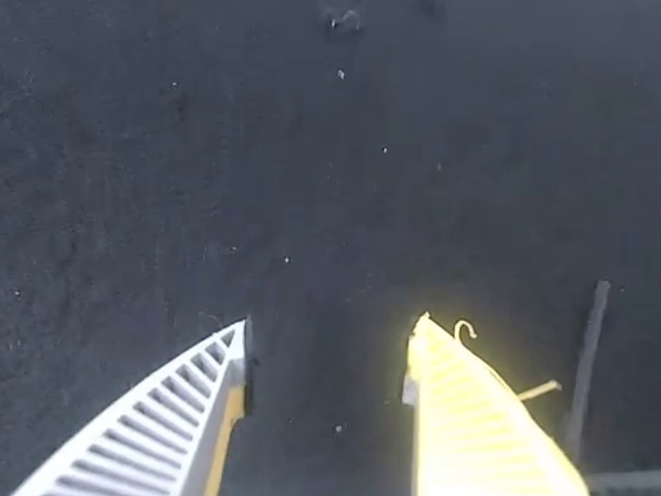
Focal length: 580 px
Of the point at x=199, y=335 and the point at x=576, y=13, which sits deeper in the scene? Between the point at x=199, y=335 and the point at x=576, y=13, the more distant from the lens is the point at x=576, y=13.
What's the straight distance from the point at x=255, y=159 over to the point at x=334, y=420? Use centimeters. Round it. In the real scene, the point at x=255, y=159 and the point at x=334, y=420 are separated by 11 centimeters, point to point.
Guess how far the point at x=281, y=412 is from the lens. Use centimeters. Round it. From where the picture was taken, the point at x=281, y=412 is about 19 centimeters away.
